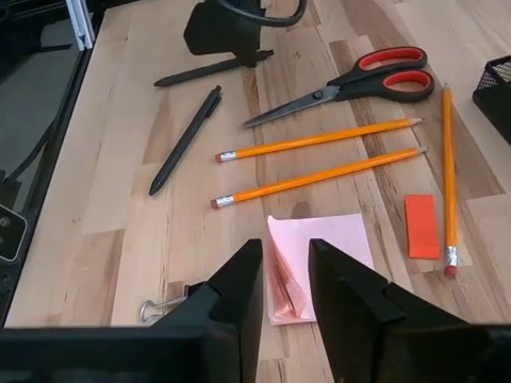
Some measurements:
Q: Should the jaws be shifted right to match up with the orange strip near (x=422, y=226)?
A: yes
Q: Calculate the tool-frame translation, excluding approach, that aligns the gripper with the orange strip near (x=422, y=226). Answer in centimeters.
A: 10.9 cm to the right / 5.6 cm down
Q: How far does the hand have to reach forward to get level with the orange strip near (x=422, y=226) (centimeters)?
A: ~13.1 cm
